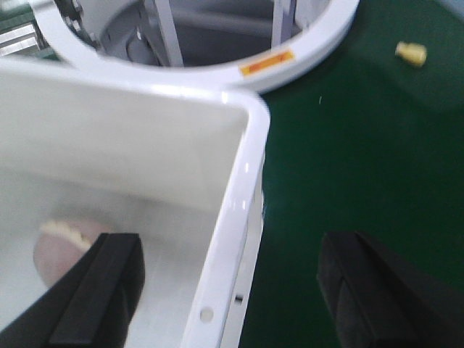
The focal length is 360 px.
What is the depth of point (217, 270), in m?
0.18
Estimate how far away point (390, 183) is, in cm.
46.8
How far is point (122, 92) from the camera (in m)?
0.26
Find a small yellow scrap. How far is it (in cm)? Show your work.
Pixel: (411, 53)
Edges: (396, 48), (426, 58)
Apparent size = sqrt((426 - 396)^2 + (58 - 48)^2) = 32 px
Actual size: about 5.0 cm
Distance = focal length * actual size / apparent size = 360 * 5.0 / 32 = 56.2 cm
